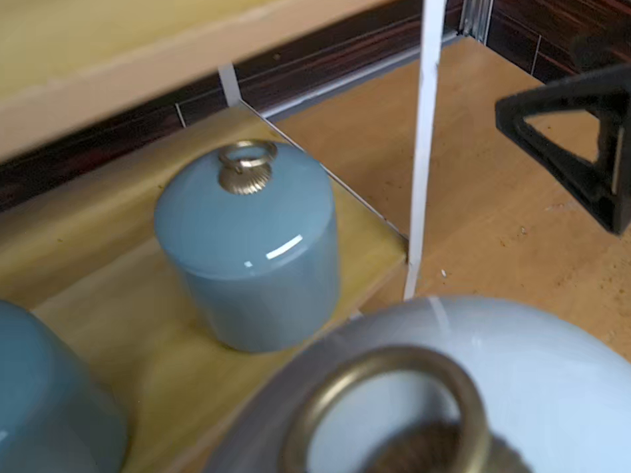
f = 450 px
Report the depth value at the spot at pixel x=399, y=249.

0.285 meters.

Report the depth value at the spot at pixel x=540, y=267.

0.442 meters.

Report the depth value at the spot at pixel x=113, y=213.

0.327 meters.

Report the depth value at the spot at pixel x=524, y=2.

0.640 meters.

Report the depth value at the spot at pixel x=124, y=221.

0.323 meters.

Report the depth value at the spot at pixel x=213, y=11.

0.129 meters.

